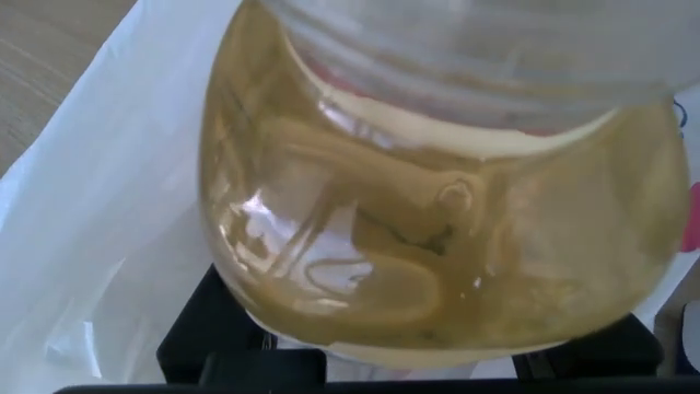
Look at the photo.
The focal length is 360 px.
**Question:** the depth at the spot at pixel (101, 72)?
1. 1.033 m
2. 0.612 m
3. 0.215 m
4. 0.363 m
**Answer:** 3

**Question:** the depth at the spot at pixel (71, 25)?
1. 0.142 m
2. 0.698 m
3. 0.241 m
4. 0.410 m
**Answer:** 3

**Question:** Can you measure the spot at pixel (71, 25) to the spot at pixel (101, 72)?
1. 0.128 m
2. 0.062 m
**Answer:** 2

